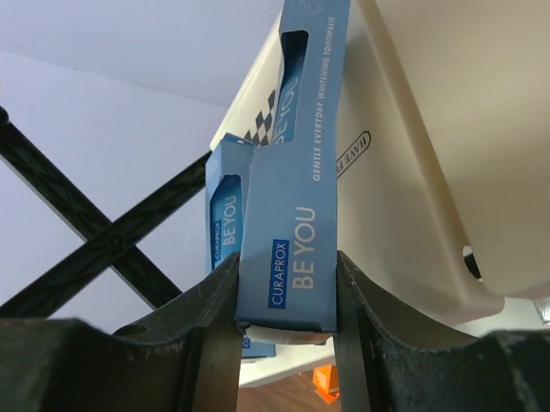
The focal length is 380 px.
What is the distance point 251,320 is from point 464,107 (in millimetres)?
104

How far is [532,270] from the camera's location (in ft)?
0.338

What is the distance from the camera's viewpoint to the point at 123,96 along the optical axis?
33.38 inches

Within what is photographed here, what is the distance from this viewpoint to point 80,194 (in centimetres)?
32.9

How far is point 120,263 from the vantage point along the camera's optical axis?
0.315 metres

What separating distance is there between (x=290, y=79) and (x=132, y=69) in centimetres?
74.9

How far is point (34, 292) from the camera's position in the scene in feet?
0.896

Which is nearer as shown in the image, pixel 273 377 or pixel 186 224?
pixel 273 377

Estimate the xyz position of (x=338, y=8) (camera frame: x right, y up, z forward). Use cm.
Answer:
(2.9, 9.2, 17.3)

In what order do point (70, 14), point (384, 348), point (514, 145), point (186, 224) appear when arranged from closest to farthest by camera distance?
point (384, 348), point (514, 145), point (70, 14), point (186, 224)

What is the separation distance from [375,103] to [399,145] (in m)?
0.030

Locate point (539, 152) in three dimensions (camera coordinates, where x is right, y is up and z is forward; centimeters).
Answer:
(7.8, 1.6, 10.6)

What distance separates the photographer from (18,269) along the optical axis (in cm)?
74.3

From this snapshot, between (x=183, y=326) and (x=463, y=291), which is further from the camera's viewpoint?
(x=463, y=291)

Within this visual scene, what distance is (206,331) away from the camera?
0.246ft

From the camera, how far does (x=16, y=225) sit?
0.745 meters

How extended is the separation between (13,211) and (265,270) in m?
0.806

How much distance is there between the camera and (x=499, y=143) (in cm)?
11.8

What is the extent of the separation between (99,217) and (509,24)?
0.315 meters

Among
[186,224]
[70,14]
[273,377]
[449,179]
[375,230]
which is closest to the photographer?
[449,179]

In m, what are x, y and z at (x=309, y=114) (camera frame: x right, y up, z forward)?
(0.014, 0.035, 0.145)

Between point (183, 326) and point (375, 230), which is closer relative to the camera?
point (183, 326)

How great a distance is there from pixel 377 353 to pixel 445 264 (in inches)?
3.03
